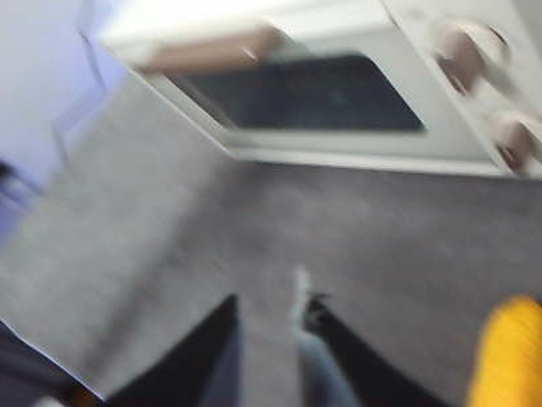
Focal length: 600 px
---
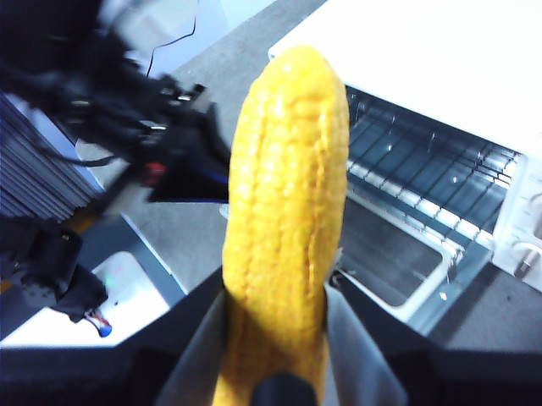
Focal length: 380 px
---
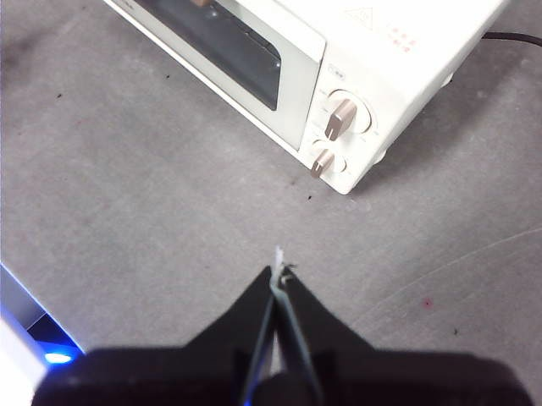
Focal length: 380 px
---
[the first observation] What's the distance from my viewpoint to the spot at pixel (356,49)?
Somewhere near 13.6in.
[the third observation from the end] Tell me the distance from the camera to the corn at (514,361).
That's 12.8in.
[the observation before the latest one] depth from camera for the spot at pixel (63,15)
Depth: 8.6in.
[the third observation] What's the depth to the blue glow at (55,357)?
13.8in.
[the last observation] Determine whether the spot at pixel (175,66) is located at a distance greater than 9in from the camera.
Yes
